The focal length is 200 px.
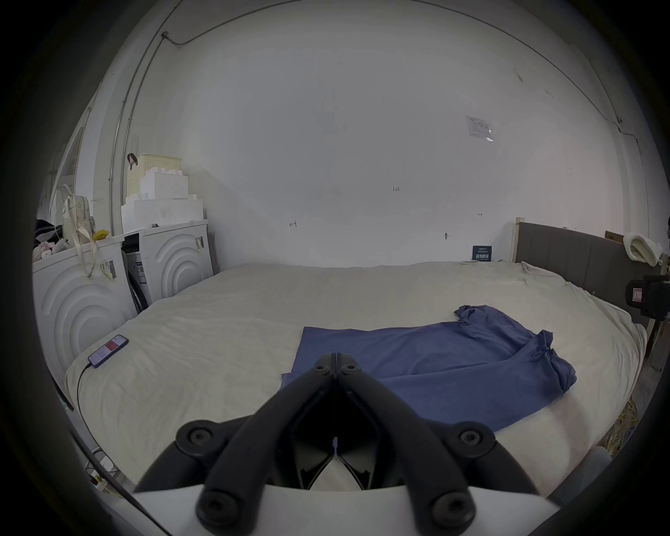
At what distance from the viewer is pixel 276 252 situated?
127.9 cm

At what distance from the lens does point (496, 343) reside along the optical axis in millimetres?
361

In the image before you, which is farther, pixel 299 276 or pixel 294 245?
pixel 294 245

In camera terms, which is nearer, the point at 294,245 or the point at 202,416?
the point at 202,416

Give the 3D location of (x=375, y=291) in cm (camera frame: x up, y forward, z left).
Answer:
(-9.2, 77.5, -15.8)

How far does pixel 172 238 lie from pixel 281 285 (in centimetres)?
68.3

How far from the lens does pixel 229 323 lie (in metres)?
0.53

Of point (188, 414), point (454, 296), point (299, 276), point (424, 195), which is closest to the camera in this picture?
point (188, 414)

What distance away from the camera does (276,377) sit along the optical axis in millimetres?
348

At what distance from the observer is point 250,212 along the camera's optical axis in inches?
48.18

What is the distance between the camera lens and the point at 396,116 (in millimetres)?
972

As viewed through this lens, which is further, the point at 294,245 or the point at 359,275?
the point at 294,245

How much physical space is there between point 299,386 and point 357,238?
116.8 centimetres

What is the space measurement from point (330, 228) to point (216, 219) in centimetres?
85.6

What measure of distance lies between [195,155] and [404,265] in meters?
1.77

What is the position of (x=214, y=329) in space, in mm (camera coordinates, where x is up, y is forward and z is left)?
(-179, 495, 357)

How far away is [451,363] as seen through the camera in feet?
1.13

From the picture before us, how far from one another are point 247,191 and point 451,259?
144.8cm

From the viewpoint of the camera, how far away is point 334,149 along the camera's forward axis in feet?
3.52

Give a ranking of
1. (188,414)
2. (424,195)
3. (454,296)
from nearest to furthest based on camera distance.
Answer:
(188,414)
(454,296)
(424,195)

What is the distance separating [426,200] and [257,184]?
109.5cm

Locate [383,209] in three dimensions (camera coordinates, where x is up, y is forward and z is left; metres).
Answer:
(0.359, 1.148, -0.290)

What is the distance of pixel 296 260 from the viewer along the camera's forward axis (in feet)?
4.20
